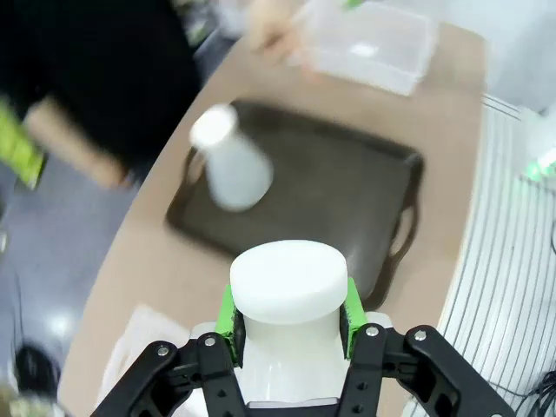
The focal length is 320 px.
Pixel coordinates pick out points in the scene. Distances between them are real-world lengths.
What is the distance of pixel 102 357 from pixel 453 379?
594 mm

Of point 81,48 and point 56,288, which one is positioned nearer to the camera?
point 81,48

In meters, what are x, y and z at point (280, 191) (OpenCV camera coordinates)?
(0.004, -0.037, 0.547)

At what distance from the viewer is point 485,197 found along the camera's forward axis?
0.642 meters

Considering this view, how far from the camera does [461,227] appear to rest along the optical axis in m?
0.488

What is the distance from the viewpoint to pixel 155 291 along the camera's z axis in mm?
512

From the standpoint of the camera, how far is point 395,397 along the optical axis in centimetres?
40.9

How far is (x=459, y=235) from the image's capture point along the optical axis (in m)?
0.484

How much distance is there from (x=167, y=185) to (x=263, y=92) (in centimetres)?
27.7

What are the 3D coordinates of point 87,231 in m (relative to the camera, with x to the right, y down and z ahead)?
(-1.027, 0.101, 1.490)

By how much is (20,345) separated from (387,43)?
86.44 inches

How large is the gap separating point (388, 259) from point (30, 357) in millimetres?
1885

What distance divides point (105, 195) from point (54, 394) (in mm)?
1155

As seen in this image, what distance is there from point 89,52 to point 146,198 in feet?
0.999

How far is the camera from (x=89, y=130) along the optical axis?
55.8cm

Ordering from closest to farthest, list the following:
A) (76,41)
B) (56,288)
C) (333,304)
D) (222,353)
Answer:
1. (222,353)
2. (333,304)
3. (76,41)
4. (56,288)

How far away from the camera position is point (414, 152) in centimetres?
53.0

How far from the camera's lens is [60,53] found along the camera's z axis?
405 millimetres

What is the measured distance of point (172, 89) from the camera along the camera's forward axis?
2.159 ft

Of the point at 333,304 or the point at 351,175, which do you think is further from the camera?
the point at 351,175

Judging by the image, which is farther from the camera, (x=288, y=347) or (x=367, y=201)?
(x=367, y=201)

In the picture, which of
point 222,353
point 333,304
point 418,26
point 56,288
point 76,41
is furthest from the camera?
point 56,288

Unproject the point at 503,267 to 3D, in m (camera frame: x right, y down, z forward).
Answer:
(0.514, 0.124, 0.583)
